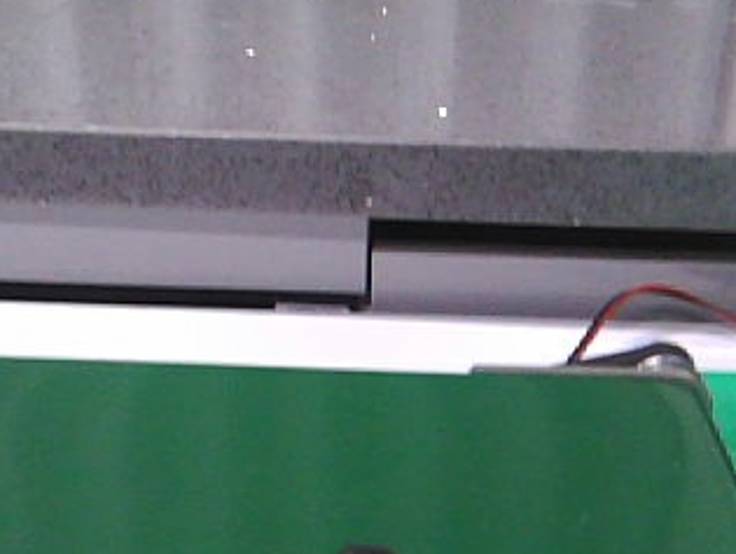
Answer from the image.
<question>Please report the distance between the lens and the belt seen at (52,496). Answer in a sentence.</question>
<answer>It's 12.5 inches away.</answer>
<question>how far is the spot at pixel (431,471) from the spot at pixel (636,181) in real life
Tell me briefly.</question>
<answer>Around 9.5 inches, point to point.</answer>
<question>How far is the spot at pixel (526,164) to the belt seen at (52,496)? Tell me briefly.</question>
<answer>About 11.3 inches.</answer>
